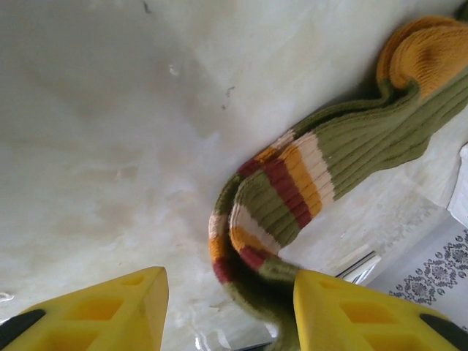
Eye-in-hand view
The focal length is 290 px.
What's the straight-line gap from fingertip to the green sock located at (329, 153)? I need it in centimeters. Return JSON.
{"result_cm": 7.7}
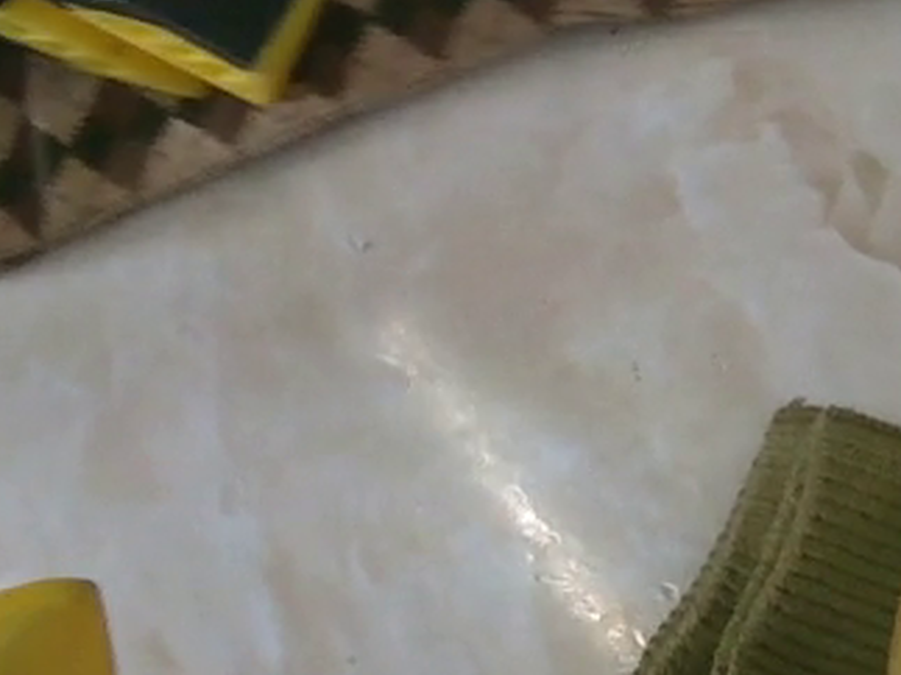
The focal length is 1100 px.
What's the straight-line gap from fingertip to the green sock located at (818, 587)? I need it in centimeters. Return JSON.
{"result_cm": 12.2}
